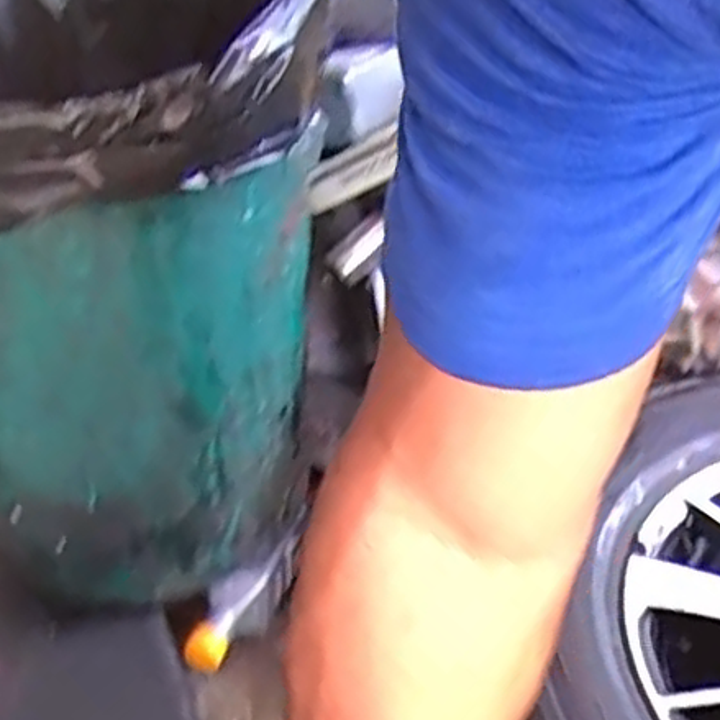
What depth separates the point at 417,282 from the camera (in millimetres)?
329

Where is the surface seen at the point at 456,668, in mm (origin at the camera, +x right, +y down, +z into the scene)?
(35, 112, 349)

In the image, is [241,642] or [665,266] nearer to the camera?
[665,266]

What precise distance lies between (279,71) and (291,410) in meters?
0.362

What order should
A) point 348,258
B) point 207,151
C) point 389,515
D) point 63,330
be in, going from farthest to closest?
point 348,258
point 63,330
point 207,151
point 389,515

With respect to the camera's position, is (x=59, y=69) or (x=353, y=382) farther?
(x=353, y=382)

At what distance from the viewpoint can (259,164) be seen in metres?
0.729

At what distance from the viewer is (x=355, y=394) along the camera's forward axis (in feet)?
4.075

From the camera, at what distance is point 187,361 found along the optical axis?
0.789 meters

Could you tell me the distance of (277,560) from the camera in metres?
1.019

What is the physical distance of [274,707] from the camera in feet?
3.241

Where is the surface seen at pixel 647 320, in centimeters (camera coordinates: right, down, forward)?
(8.7, -1.1, 30.4)

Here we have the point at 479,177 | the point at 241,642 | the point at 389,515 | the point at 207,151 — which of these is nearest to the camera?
the point at 479,177

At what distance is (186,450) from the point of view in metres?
0.836

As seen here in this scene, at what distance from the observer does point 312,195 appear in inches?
36.72

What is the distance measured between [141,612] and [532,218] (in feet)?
2.607

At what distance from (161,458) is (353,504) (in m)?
0.514

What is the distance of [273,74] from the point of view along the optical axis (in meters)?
0.680

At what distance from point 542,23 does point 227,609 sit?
841mm

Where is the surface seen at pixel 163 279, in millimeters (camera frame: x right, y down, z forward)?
(-150, -61, 734)

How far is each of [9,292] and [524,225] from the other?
0.531m

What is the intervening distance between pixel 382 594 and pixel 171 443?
0.512 m

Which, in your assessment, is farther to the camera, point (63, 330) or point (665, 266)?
point (63, 330)
